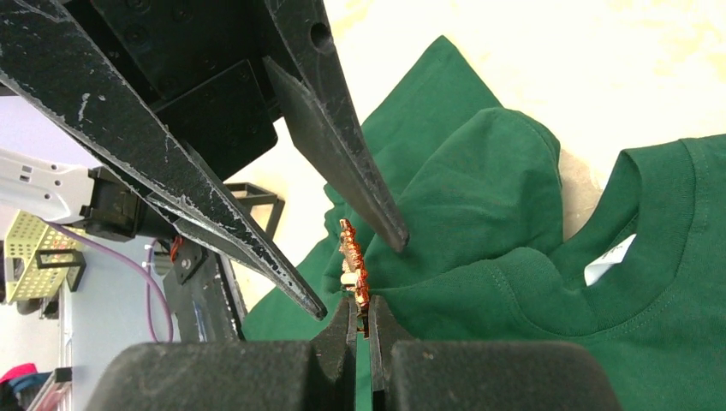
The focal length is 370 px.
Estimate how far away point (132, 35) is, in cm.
10.7
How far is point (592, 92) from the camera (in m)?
0.250
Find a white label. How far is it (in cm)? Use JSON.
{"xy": [611, 259], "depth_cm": 18.3}
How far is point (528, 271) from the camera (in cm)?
16.6
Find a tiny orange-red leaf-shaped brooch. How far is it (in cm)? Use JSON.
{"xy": [354, 278], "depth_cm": 13.5}
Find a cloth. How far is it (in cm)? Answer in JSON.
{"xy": [482, 282], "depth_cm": 15.9}
